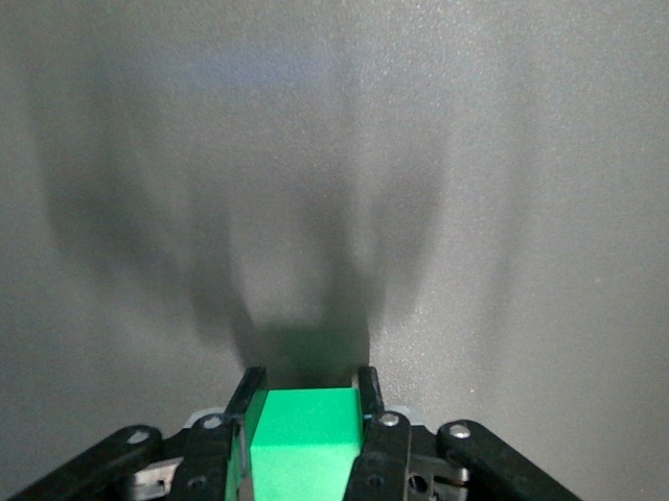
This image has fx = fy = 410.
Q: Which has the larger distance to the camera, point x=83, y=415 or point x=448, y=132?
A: point x=83, y=415
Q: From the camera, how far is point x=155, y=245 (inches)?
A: 5.9
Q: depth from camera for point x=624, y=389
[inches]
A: 6.9
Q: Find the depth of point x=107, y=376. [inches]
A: 6.5
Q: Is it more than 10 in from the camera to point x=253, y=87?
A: No
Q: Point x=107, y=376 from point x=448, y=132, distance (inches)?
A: 6.5
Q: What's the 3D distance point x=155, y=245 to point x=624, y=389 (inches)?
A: 8.0
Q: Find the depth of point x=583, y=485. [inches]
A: 7.5
